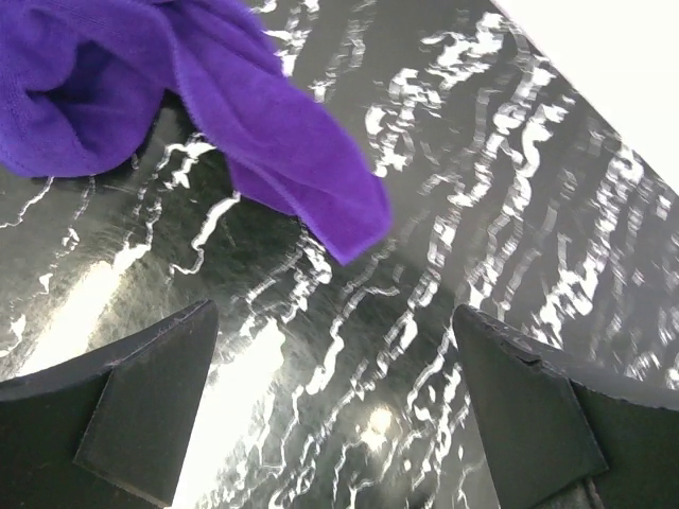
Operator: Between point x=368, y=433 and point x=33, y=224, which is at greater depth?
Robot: point x=368, y=433
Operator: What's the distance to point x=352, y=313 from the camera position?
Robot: 359 millimeters
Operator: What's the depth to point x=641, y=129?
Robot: 473 millimeters
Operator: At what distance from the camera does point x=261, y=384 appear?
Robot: 331 millimeters
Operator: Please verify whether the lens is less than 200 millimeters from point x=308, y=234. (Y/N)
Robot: N
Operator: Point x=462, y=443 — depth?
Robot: 400 millimeters
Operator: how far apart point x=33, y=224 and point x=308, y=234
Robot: 193 millimeters
